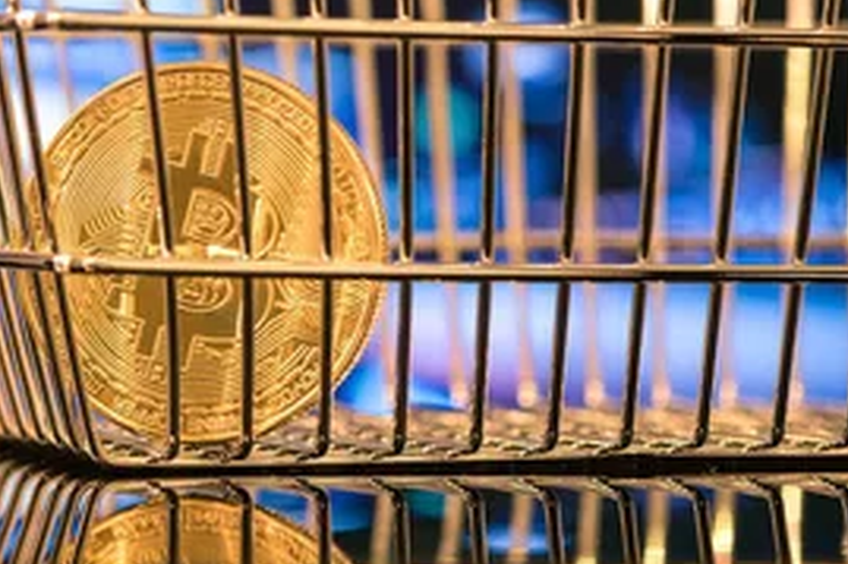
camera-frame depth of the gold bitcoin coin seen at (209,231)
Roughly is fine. Approx. 397 millimetres
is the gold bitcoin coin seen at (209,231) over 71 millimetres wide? No
